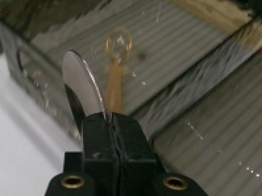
Tell me if the metal spoon near [83, 84] is nearer to the camera than 9 centimetres.
Answer:
No.
How much distance lies between the spot at [19, 145] and the metal spoon near [83, 84], point to point (cm)? Round it.
Answer:
About 15 centimetres.
Which is farther out, the spot at [91, 105] or the spot at [161, 101]?
Answer:
Looks like the spot at [161, 101].
Give me the depth of the spot at [112, 27]. [cm] Round it.
Answer:
Looks like 36 centimetres.
Judging by depth only, is the spot at [19, 145] nearer to the viewer than the spot at [74, 157]?
Answer:
No.
